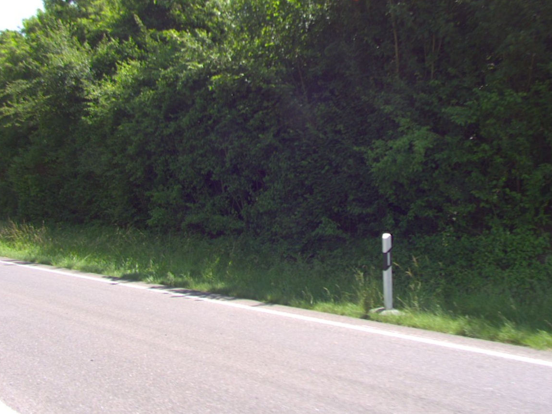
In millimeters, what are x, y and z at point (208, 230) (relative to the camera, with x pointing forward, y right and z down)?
(15354, -2163, 738)

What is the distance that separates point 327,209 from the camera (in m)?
12.5

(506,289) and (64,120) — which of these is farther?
(64,120)

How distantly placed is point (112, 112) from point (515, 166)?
13800mm

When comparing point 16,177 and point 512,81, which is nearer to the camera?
point 512,81

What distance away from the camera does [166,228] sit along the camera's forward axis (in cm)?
1731

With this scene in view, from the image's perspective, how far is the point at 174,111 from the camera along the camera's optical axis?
16.5 m

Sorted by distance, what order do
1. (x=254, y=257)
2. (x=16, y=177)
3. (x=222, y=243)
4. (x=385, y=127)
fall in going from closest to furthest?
1. (x=385, y=127)
2. (x=254, y=257)
3. (x=222, y=243)
4. (x=16, y=177)

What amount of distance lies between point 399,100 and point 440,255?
10.9ft

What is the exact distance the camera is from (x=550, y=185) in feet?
33.5

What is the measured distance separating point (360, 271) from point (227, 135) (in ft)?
21.6

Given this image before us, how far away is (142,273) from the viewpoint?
11201 millimetres

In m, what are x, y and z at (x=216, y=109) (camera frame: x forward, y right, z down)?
(14.35, -1.78, -2.86)

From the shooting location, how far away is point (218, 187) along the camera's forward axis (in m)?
16.5

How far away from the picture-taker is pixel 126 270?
37.8ft

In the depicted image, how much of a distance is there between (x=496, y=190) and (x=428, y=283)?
7.98 ft

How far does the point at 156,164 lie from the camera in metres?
16.9

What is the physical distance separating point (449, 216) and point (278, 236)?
4940 mm

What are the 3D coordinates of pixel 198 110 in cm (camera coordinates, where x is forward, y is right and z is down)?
(1451, -235, -285)

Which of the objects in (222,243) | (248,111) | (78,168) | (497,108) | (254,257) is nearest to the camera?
(497,108)

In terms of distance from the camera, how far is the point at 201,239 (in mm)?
15652

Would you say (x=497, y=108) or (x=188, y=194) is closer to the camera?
(x=497, y=108)

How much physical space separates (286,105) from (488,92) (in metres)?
5.17
